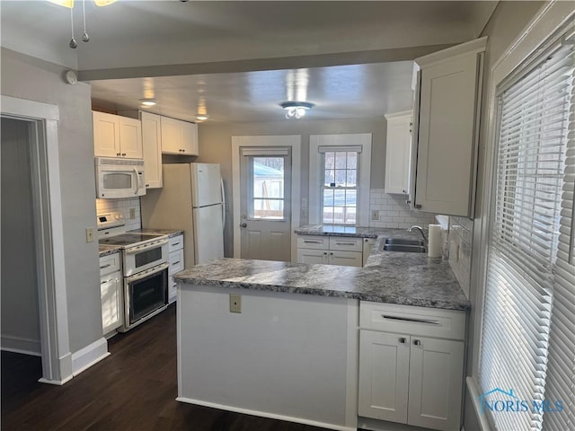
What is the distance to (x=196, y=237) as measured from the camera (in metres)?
4.46

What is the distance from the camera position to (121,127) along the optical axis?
3.76 m

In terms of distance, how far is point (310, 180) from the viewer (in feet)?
16.1

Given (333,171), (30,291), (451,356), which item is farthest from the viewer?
(333,171)

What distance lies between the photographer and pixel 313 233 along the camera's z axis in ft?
14.4

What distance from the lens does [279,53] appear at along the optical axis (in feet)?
7.71

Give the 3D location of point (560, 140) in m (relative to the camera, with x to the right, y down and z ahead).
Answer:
(0.70, -0.19, 0.95)

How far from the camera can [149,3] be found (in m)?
1.91

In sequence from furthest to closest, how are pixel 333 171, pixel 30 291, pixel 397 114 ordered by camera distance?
pixel 333 171 > pixel 397 114 > pixel 30 291

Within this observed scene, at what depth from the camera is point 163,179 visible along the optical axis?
452cm

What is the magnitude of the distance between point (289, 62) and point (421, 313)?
1.69 m

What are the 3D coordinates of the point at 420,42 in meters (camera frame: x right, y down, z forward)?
(0.77, -1.00, 2.15)

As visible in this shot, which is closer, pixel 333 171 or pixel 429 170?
pixel 429 170

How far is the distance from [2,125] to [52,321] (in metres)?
1.55

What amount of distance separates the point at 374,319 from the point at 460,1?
1683 millimetres

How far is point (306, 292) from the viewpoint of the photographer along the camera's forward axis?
83.2 inches

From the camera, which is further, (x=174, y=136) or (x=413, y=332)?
(x=174, y=136)

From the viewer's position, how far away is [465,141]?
1.85 meters

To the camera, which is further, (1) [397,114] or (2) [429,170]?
(1) [397,114]

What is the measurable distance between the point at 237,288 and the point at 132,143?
2466 millimetres

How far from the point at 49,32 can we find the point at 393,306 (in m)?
2.72

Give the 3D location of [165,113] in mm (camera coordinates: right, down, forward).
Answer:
(-1406, -1177, 4297)

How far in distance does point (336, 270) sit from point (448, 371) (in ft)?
2.85
